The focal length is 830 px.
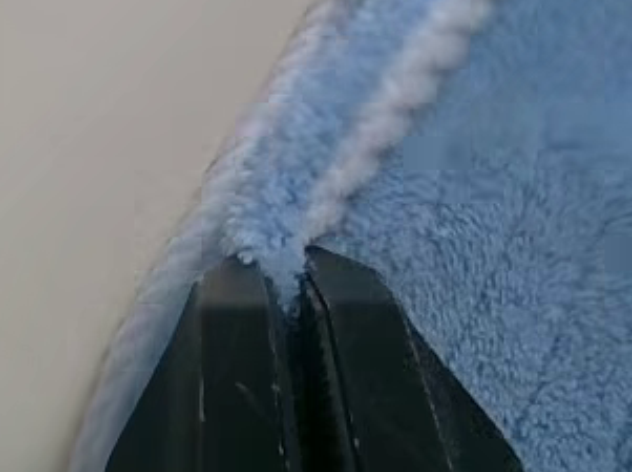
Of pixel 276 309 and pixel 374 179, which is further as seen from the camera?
pixel 374 179

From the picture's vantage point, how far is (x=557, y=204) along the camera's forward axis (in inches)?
4.31

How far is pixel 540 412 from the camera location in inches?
3.81

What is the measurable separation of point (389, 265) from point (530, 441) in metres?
0.025

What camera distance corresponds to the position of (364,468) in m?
0.063

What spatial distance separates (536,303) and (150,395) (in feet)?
0.173

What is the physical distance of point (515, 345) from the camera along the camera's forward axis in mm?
100

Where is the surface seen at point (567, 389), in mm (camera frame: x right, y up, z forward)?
(28, -17, 98)

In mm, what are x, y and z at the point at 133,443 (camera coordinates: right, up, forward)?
(-15, -17, 66)

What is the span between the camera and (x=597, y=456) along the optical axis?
9.5cm

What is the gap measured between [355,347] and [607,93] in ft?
0.213

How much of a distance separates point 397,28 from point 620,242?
4.1 cm

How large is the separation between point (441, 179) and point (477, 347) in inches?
0.88

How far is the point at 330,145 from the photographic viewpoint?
0.343ft

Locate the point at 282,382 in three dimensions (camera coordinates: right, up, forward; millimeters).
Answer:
(-3, -12, 70)

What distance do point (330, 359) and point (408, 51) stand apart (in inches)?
2.23

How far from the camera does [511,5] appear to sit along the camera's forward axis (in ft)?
0.401

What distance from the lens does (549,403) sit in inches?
3.83

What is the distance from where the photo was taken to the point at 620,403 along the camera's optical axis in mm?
97
